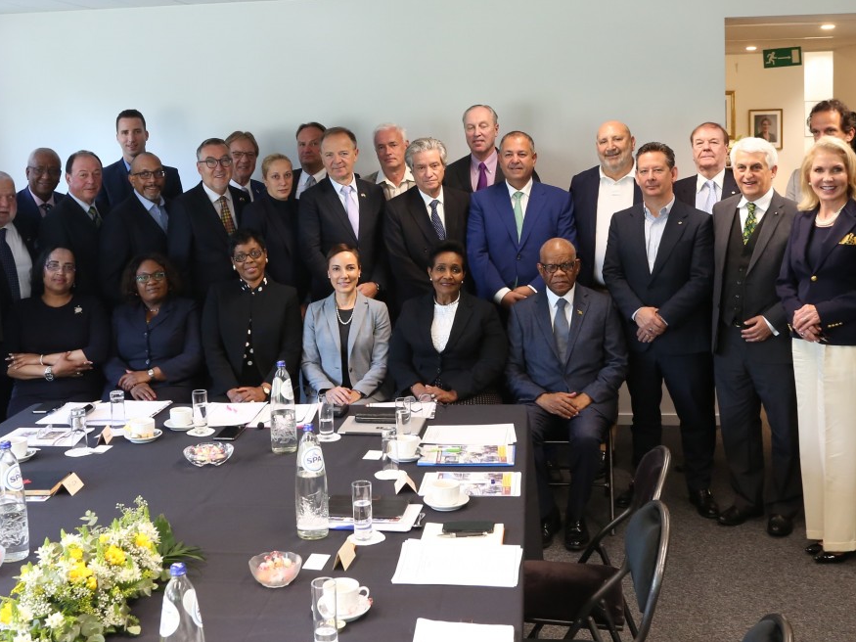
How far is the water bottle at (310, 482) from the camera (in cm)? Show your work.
Endpoints: (310, 424), (313, 540)
Actual size ≈ 34.2 cm
Size in pixels = √((313 - 310)² + (540 - 424)²) = 116 px
Focal length ≈ 920 px
Depth = focal length · actual size / size in pixels = 920 · 34.2 / 116 = 271.2 cm
